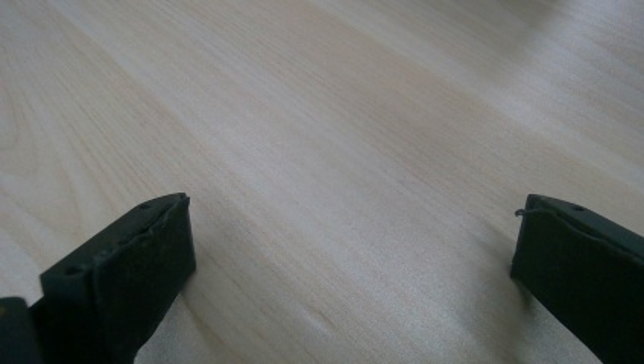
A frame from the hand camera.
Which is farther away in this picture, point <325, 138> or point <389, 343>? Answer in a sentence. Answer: Point <325, 138> is more distant.
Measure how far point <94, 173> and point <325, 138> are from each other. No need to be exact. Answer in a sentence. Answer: The distance is about 79 mm.
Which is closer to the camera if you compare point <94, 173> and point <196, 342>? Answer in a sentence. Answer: Point <196, 342> is nearer the lens.
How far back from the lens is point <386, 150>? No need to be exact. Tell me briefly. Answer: 115 mm or so.
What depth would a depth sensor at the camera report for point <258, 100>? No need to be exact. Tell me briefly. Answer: 125 mm from the camera.
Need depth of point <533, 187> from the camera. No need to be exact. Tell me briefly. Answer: 109 mm, roughly.
